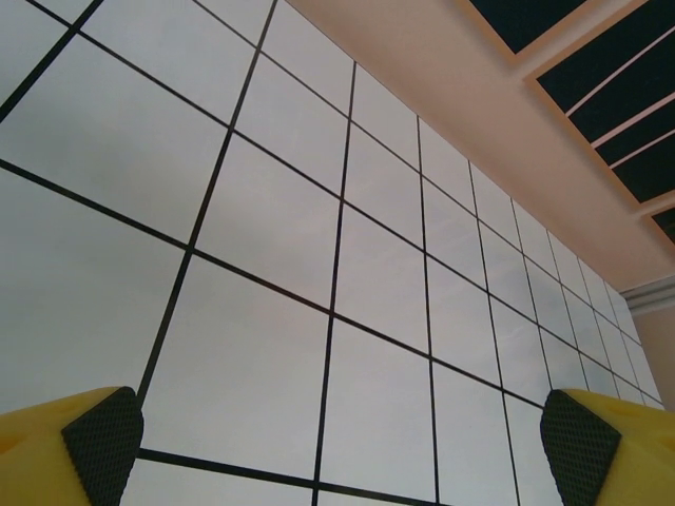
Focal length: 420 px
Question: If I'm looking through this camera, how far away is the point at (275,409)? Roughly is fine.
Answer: 0.22 meters.

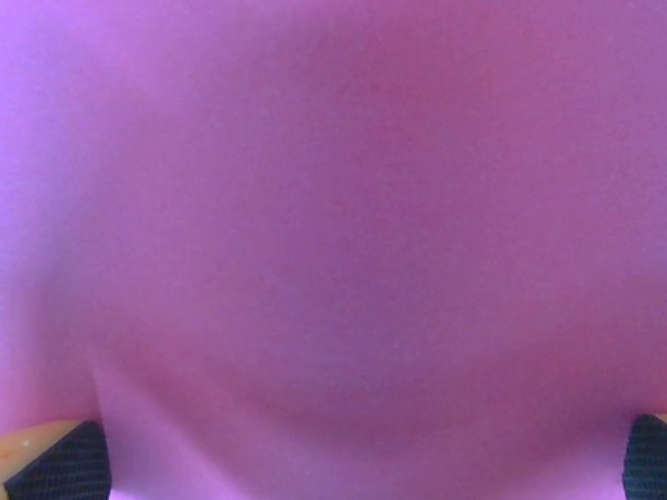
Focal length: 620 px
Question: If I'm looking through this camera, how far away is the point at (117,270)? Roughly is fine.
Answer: 0.09 meters.

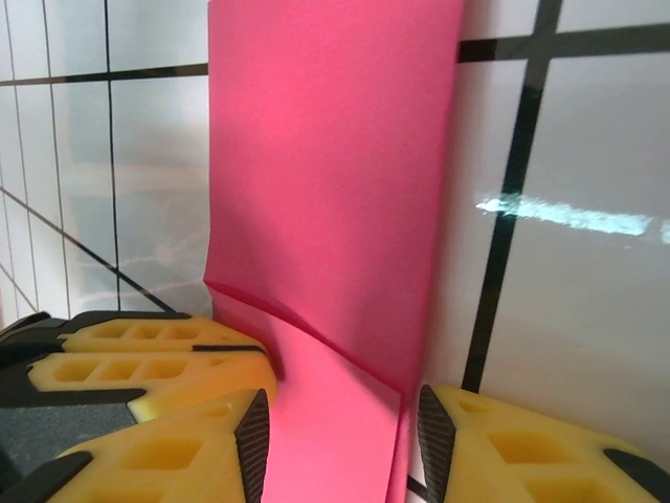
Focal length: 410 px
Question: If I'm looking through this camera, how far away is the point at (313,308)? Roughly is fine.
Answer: 0.12 meters.

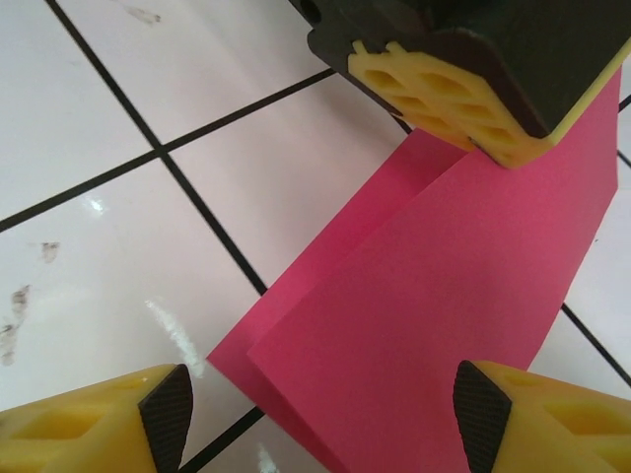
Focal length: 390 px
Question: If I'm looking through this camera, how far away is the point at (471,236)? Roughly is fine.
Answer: 0.11 meters.

